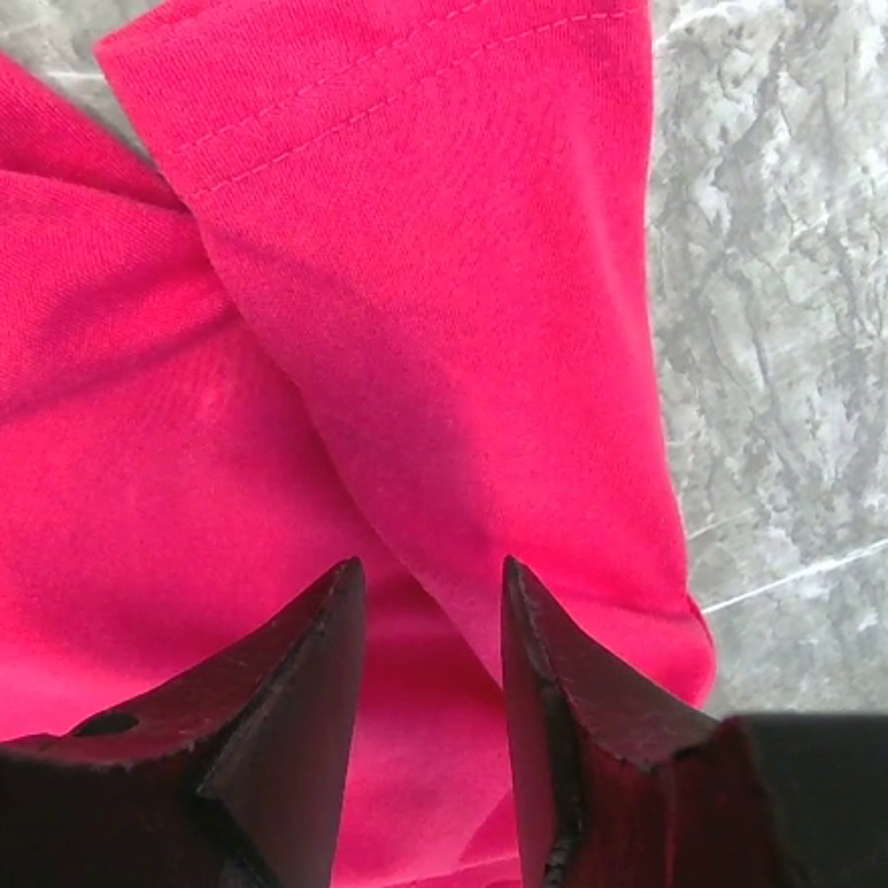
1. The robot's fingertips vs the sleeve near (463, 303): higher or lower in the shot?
Lower.
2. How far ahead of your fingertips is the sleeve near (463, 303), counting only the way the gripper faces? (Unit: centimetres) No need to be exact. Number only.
3
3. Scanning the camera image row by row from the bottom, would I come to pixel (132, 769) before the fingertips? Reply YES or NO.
YES.
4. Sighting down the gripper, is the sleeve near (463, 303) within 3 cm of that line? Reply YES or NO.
NO.
